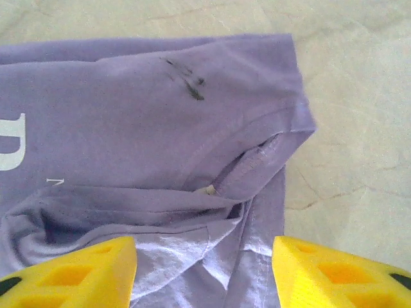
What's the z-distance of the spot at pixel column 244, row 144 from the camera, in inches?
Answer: 6.6 in
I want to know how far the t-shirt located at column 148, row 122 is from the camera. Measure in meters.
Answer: 0.156 m
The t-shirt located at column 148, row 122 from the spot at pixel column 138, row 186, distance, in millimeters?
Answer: 44 mm
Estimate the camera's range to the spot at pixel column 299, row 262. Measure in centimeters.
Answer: 7.1 cm
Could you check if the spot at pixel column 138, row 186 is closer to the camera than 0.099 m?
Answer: No
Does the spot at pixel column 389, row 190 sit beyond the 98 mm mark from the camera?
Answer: Yes
